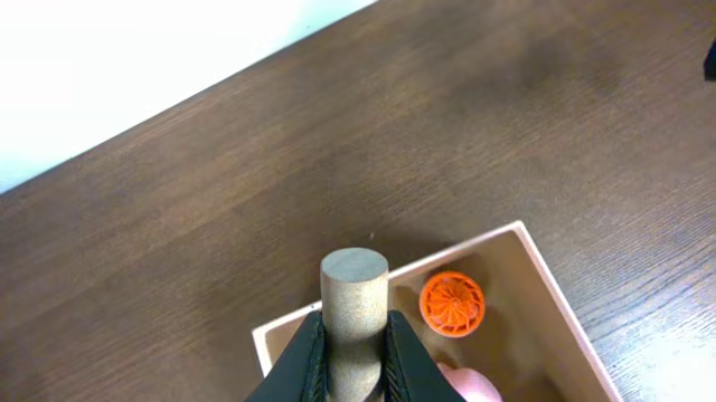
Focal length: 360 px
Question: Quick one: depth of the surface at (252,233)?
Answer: about 14.0 inches

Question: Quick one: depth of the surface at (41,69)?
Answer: about 12.1 inches

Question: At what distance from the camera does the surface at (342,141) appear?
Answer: about 14.8 inches

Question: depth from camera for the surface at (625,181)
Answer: about 13.2 inches

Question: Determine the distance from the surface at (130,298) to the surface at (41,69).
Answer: about 8.5 inches

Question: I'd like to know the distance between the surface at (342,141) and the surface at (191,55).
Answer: about 7.0 inches

